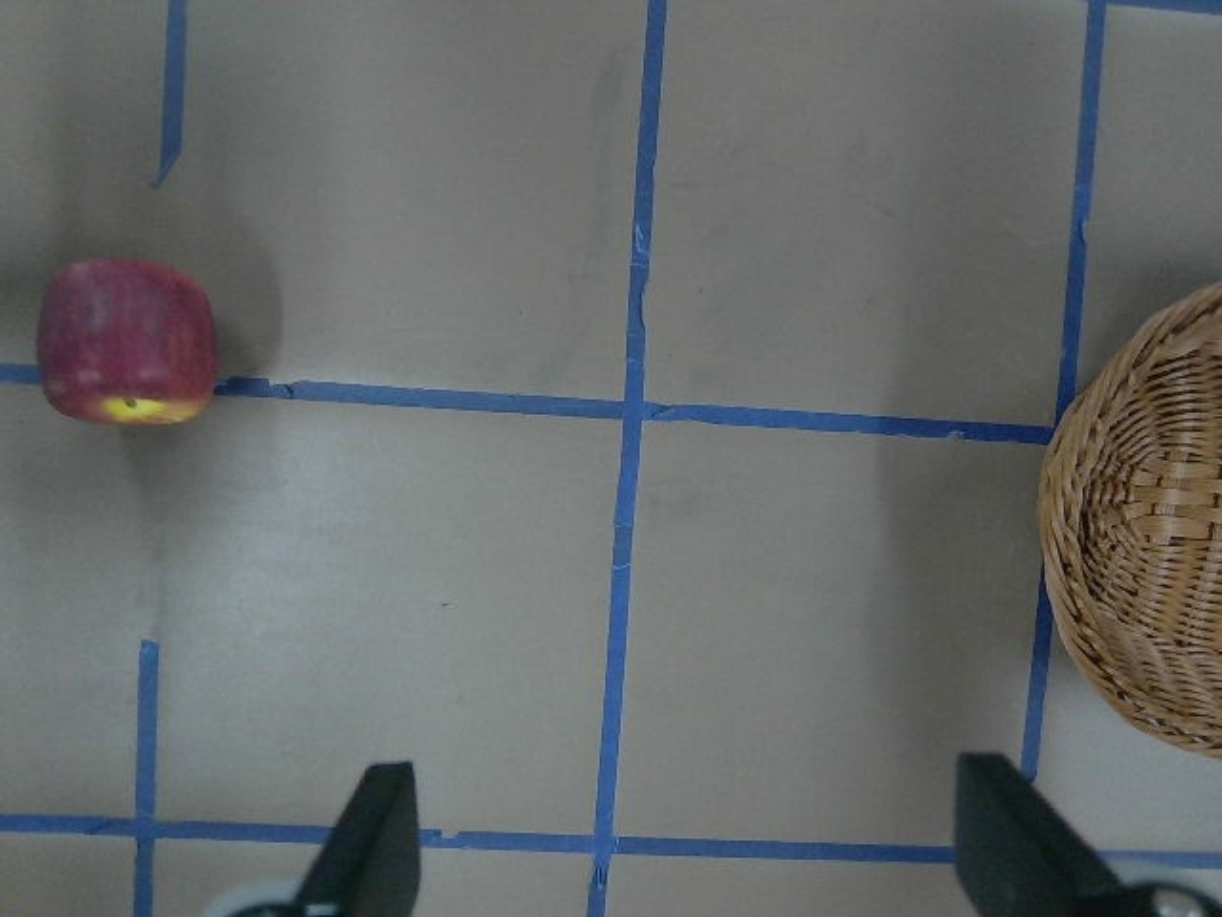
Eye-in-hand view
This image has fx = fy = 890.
Q: Would a gripper starting at the left edge of the image have more or less risk of hitting the red apple than one at the right edge?
A: more
Q: To move the wicker basket at pixel 1131,486 farther from the frame's centre, would a left or right pan of the camera help?
A: left
